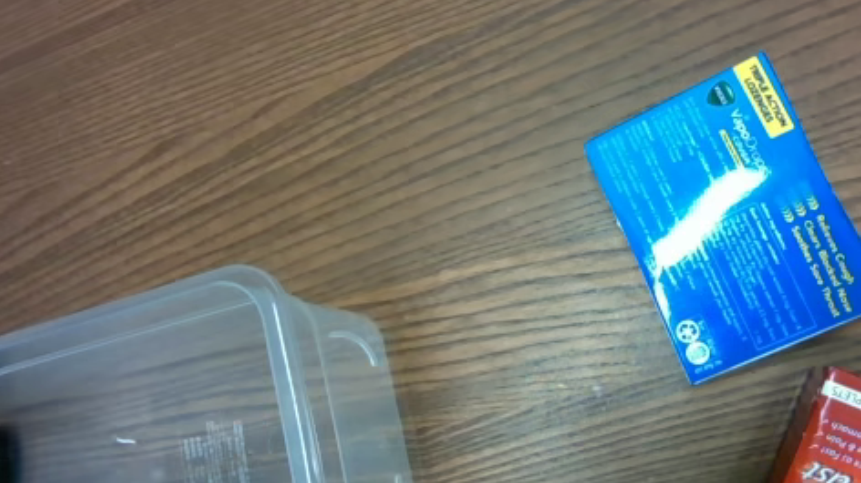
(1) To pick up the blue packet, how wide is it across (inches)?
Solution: 3.0 inches
